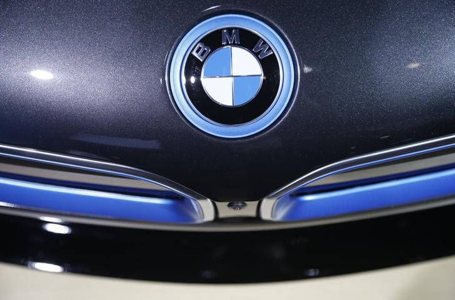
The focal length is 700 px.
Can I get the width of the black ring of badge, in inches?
Something like 3.3 inches.
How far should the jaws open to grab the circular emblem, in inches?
Looks like 4.1 inches.
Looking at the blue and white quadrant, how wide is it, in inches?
About 2.0 inches across.
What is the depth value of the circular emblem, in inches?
23.0 inches from the camera.
